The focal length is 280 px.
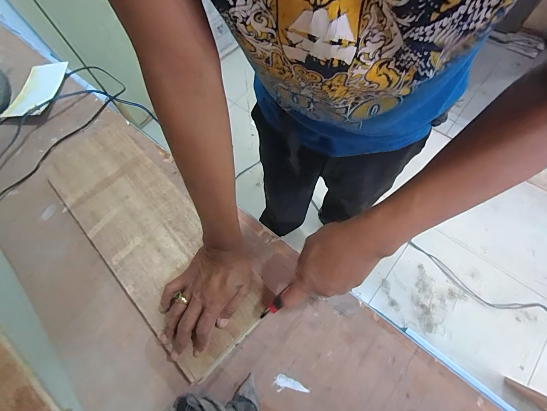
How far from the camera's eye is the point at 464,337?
1149mm

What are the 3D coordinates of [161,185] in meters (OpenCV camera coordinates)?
(-0.212, -0.039, 0.540)

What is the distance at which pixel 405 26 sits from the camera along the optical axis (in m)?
0.192

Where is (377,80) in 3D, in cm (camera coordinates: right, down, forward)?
(9.0, -10.8, 24.6)

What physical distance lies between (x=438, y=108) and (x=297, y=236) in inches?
35.95

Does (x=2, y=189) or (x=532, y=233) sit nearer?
(x=2, y=189)

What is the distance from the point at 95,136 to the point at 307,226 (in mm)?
974

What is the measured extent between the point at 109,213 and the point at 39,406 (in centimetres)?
29.6

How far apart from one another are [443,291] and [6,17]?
1.889 metres

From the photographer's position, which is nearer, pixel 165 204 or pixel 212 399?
pixel 212 399

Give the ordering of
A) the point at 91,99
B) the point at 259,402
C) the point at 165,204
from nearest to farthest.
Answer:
the point at 259,402
the point at 165,204
the point at 91,99

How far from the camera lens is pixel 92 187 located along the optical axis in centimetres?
54.5

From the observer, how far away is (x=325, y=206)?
1.132 m

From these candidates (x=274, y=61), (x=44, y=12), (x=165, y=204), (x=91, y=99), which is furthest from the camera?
(x=44, y=12)

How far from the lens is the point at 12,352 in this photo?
43.5 cm

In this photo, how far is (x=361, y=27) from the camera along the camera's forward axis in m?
0.210

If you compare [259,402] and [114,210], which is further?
[114,210]

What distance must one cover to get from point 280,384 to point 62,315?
1.248ft

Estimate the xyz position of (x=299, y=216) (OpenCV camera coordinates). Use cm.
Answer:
(9.8, 4.3, 107.4)

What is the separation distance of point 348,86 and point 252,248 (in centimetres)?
31.8

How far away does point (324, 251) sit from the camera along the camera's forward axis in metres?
0.336

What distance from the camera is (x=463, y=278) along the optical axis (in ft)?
4.076

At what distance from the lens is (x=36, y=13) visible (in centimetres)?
100.6
